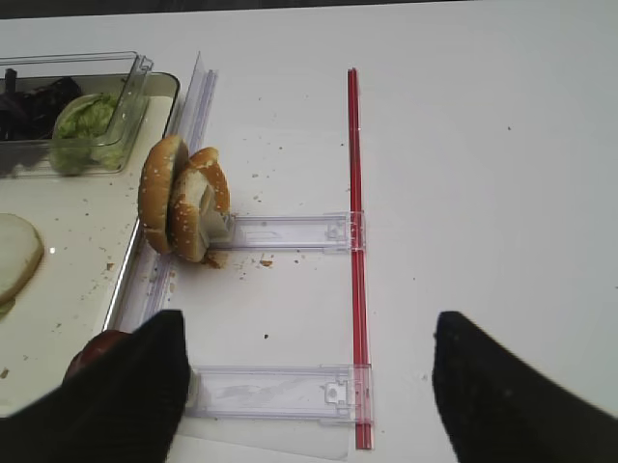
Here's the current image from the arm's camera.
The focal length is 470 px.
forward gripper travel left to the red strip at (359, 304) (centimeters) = 22
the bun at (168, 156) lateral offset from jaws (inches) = left 4
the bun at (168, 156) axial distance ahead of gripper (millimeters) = 233
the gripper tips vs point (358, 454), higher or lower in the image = higher
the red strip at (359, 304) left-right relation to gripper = right
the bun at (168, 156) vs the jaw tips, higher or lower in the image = higher
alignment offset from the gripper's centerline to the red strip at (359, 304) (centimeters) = right 4 and down 12
